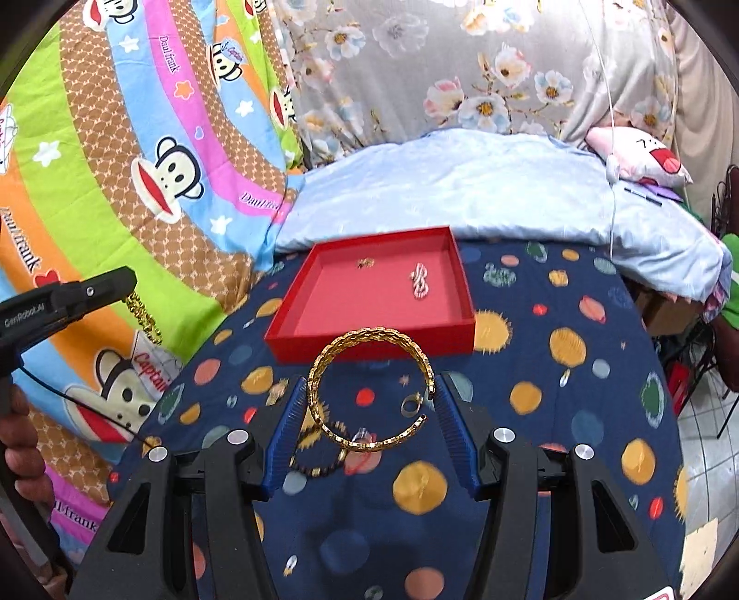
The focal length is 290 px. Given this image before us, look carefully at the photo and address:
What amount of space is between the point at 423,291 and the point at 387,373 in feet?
0.466

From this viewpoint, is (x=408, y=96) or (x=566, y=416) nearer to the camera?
(x=566, y=416)

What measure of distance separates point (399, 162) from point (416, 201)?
0.430 m

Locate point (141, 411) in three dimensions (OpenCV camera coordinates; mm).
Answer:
(-358, 156, 319)

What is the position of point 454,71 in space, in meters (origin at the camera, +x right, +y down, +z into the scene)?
(0.324, -0.927, 0.784)

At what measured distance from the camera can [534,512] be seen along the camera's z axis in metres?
0.046

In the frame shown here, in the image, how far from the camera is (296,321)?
0.405 metres

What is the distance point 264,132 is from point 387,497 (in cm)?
98.1

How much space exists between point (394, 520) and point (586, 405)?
0.705 feet

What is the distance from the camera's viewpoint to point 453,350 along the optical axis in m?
0.302

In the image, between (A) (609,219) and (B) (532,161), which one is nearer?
(A) (609,219)

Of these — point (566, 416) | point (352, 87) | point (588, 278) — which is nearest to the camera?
point (566, 416)

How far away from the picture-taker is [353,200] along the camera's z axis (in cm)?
67.0

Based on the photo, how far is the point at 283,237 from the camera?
595 mm

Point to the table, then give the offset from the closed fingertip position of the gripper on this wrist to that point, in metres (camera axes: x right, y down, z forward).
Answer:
(578,416), offset (0.201, 0.066, 0.083)

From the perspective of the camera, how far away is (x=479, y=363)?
29.3 centimetres

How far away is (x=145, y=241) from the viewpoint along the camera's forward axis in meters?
0.405

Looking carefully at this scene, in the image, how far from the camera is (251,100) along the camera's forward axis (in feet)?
2.284
